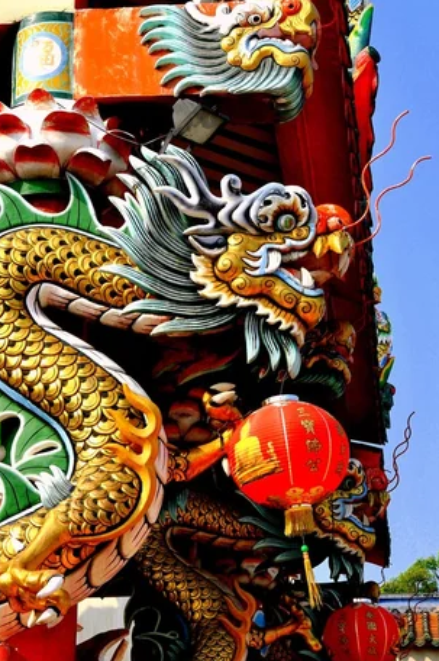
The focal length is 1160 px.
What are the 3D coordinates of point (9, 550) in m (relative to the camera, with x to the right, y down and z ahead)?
(-0.84, 0.88, 4.63)

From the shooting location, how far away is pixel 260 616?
365 inches

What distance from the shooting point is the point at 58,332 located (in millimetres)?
5317

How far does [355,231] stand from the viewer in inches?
292

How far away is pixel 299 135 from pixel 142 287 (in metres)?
1.80

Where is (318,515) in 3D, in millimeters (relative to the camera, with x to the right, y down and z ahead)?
(686, 1285, 8058)

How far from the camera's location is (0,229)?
18.1 feet

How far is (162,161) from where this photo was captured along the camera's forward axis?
5.62 meters

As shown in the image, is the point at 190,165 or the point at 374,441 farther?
the point at 374,441

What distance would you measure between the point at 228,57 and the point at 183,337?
1432 millimetres

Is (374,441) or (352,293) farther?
(374,441)

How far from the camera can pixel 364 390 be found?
10.2m

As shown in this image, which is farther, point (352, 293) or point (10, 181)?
point (352, 293)

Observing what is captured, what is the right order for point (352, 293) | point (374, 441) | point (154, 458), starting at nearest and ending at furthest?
1. point (154, 458)
2. point (352, 293)
3. point (374, 441)

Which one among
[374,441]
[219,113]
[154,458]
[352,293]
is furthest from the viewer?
[374,441]

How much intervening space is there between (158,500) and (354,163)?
3.20m

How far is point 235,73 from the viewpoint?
5825mm

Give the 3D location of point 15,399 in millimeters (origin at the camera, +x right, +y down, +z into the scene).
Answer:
(-908, 306, 5137)

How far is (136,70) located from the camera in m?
5.96

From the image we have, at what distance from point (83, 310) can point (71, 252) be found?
279mm

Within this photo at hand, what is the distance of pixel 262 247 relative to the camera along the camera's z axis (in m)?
5.60

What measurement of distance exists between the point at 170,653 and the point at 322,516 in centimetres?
192

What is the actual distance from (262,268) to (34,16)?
1.84 meters
